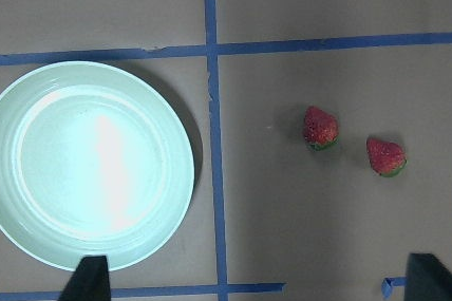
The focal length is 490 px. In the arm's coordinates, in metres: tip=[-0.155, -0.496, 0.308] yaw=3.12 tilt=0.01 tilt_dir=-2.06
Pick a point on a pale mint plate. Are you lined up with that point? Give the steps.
Pale mint plate: at (83, 165)
Where the gripper would land: (238, 127)
Offset right in the image ≈ -0.144 m
Offset up in the image ≈ -0.033 m
Image right, in the arm's axes = (cos(yaw), sin(yaw)) = (cos(3.12), sin(3.12)) = (-1.000, 0.022)
Image up, in the arm's axes = (-sin(yaw), cos(yaw)) = (-0.022, -1.000)
Move = offset right × image right + offset up × image up = -0.144 × (-1.000, 0.022) + (-0.033) × (-0.022, -1.000) = (0.145, 0.030) m
Goal = tip + move = (-0.155, -0.496) + (0.145, 0.030) = (-0.010, -0.466) m
Length of the move = √(0.145² + 0.030²) = 0.148 m
Lined up (within 0.02 m)? 0.148 ≥ 0.02, so no
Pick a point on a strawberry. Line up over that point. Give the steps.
Strawberry: at (321, 128)
Where the gripper would land: (238, 127)
Offset right in the image ≈ 0.072 m
Offset up in the image ≈ 0.003 m
Image right, in the arm's axes = (cos(yaw), sin(yaw)) = (cos(3.12), sin(3.12)) = (-1.000, 0.022)
Image up, in the arm's axes = (-sin(yaw), cos(yaw)) = (-0.022, -1.000)
Move = offset right × image right + offset up × image up = 0.072 × (-1.000, 0.022) + 0.003 × (-0.022, -1.000) = (-0.072, -0.001) m
Goal = tip + move = (-0.155, -0.496) + (-0.072, -0.001) = (-0.227, -0.497) m
Length of the move = √((-0.072)² + (-0.001)²) = 0.072 m
Lined up before moving (within 0.02 m)? 0.072 ≥ 0.02, so no
